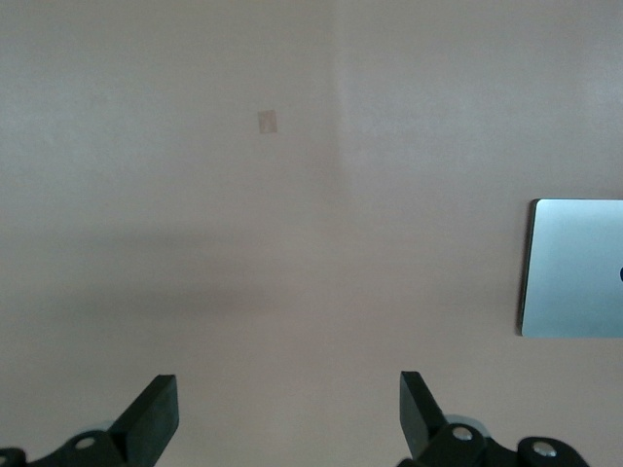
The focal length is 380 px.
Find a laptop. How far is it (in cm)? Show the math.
Location: (571, 296)
Edge pixels: (570, 199), (570, 337)
Size in pixels = 337 − 199 = 138 px
True size ≈ 21.0 cm
Depth = focal length × true size / size in pixels = 380 × 21.0 / 138 = 57.8 cm
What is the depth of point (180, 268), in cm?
53.8
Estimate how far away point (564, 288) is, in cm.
55.6
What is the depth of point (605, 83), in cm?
51.3
